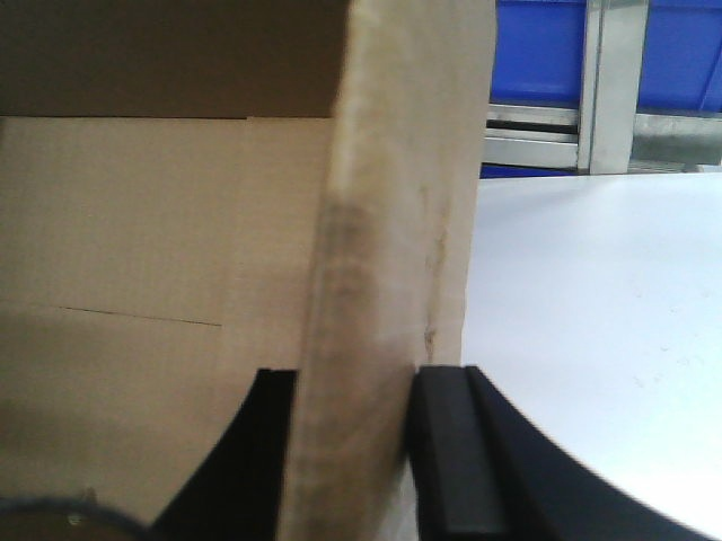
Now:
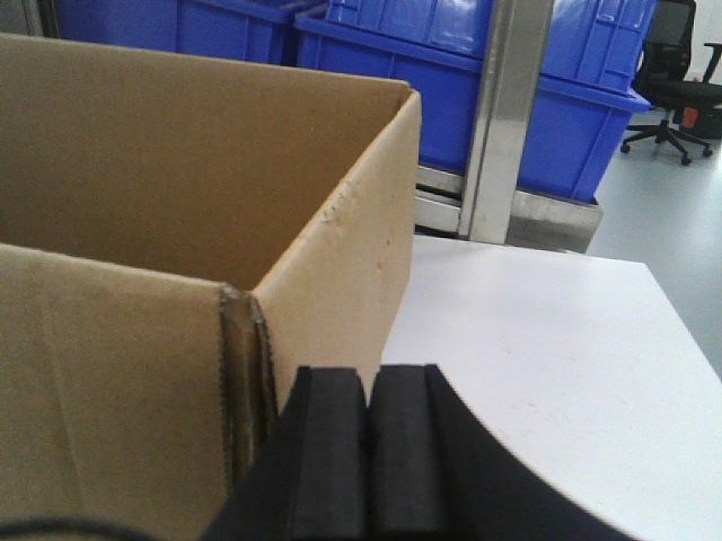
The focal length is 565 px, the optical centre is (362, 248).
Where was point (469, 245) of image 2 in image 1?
[590, 180]
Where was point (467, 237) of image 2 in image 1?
[588, 170]
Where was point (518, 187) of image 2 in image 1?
[639, 109]
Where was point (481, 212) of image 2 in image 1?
[600, 145]
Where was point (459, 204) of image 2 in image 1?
[576, 139]
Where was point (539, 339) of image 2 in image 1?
[670, 278]
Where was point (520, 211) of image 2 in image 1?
[643, 133]
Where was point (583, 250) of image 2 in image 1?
[718, 162]
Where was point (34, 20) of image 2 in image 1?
hidden
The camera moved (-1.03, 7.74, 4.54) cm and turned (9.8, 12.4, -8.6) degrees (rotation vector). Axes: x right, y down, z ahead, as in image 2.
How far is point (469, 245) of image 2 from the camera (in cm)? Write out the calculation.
Same point in image 1: (590, 180)
Lens distortion: small
Without the rotation = (590, 180) rotated by (-9.8, -12.4, 8.6) degrees = (457, 302)
Shift in y = 302 − 245 = 57 px
Pixels from centre = 302 − 248 = 54 px
Depth = (focal length × move down − pixels from centre × move ahead) ÷ shift = (565 × 7.74 − 54 × 4.54) ÷ 57 = (4373.1 − 245.16) ÷ 57 = 4127.94 ÷ 57 = 72.4 cm
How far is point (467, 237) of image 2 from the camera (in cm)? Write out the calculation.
Same point in image 1: (588, 170)
Lens distortion: small
Without the rotation = (588, 170) rotated by (-9.8, -12.4, 8.6) degrees = (456, 292)
Shift in y = 292 − 237 = 55 px
Pixels from centre = 292 − 248 = 44 px
Depth = (focal length × move down − pixels from centre × move ahead) ÷ shift = (565 × 7.74 − 44 × 4.54) ÷ 55 = (4373.1 − 199.76) ÷ 55 = 4173.34 ÷ 55 = 75.9 cm
